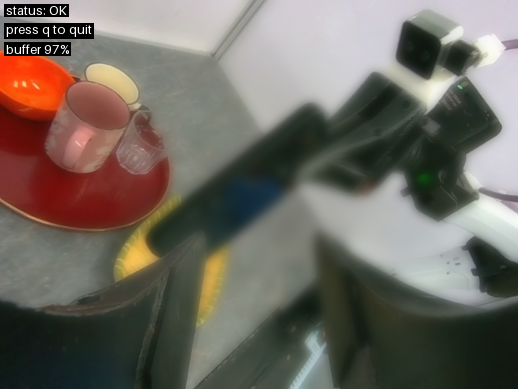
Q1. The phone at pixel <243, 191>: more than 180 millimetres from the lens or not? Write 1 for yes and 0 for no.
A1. 1

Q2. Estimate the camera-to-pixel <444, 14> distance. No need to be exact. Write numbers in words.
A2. six hundred eighty-three millimetres

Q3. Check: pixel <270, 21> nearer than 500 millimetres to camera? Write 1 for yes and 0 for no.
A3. 0

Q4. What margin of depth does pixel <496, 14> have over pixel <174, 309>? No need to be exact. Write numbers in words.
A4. five hundred forty-four millimetres

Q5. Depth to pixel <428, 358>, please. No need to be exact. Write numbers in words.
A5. fifty-one millimetres

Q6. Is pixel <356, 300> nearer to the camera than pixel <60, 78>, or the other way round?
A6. pixel <356, 300>

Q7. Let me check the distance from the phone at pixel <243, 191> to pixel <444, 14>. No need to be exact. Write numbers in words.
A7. seven hundred twenty-five millimetres

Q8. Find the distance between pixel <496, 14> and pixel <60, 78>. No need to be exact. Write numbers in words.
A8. eight hundred twenty-seven millimetres

